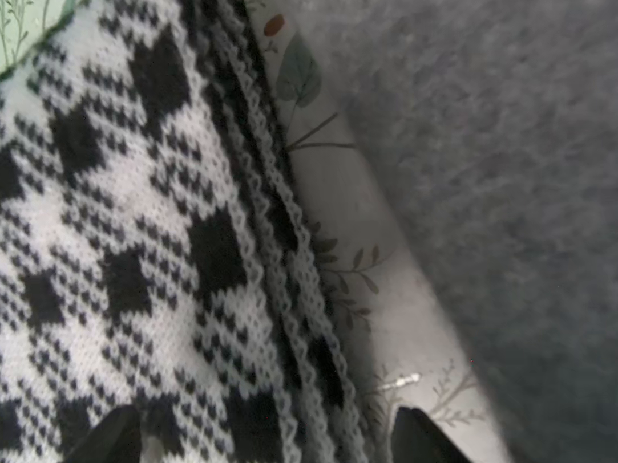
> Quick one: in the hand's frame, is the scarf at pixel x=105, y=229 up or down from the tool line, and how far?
up 3.0 centimeters
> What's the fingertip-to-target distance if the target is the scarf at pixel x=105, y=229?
approximately 7.2 centimeters
